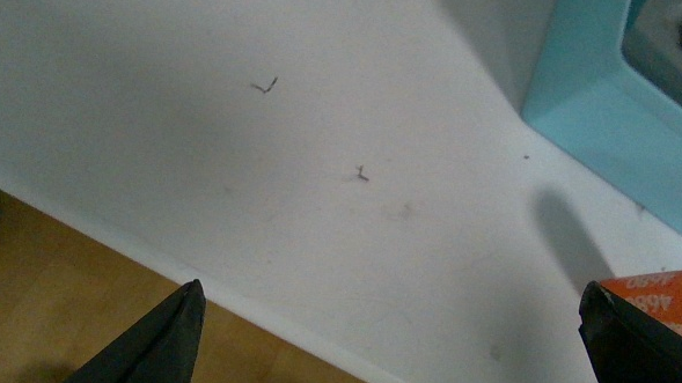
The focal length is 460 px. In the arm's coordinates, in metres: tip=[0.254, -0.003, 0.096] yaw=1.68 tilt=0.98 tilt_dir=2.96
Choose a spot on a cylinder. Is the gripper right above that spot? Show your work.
Cylinder: at (660, 300)
Spot straight below the gripper: (219, 343)
Gap right in the image ≈ 0.283 m
Gap up in the image ≈ 0.035 m
Image right, in the arm's axes = (cos(yaw), sin(yaw)) = (cos(1.68), sin(1.68)) = (-0.109, 0.994)
Image up, in the arm's axes = (-sin(yaw), cos(yaw)) = (-0.994, -0.109)
Move = gap right × image right + gap up × image up = 0.283 × (-0.109, 0.994) + 0.035 × (-0.994, -0.109) = (-0.066, 0.277) m
Target = tip + move = (0.254, -0.003) + (-0.066, 0.277) = (0.188, 0.274) m
Distance to move = √((-0.066)² + 0.277²) = 0.285 m
Lined up (within 0.02 m)? 0.285 ≥ 0.02, so no
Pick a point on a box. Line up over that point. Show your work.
Box: at (596, 102)
Spot straight below the gripper: (219, 343)
Gap right in the image ≈ 0.236 m
Gap up in the image ≈ 0.172 m
Image right, in the arm's axes = (cos(yaw), sin(yaw)) = (cos(1.68), sin(1.68)) = (-0.109, 0.994)
Image up, in the arm's axes = (-sin(yaw), cos(yaw)) = (-0.994, -0.109)
Move = gap right × image right + gap up × image up = 0.236 × (-0.109, 0.994) + 0.172 × (-0.994, -0.109) = (-0.197, 0.216) m
Target = tip + move = (0.254, -0.003) + (-0.197, 0.216) = (0.057, 0.213) m
Distance to move = √((-0.197)² + 0.216²) = 0.292 m
Lined up before the move (within 0.02 m)? 0.292 ≥ 0.02, so no
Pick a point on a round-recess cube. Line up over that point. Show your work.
Round-recess cube: at (672, 34)
Spot straight below the gripper: (219, 343)
Gap right in the image ≈ 0.318 m
Gap up in the image ≈ 0.249 m
Image right, in the arm's axes = (cos(yaw), sin(yaw)) = (cos(1.68), sin(1.68)) = (-0.109, 0.994)
Image up, in the arm's axes = (-sin(yaw), cos(yaw)) = (-0.994, -0.109)
Move = gap right × image right + gap up × image up = 0.318 × (-0.109, 0.994) + 0.249 × (-0.994, -0.109) = (-0.282, 0.289) m
Target = tip + move = (0.254, -0.003) + (-0.282, 0.289) = (-0.028, 0.286) m
Distance to move = √((-0.282)² + 0.289²) = 0.404 m
Lined up before the move (within 0.02 m)? 0.404 ≥ 0.02, so no
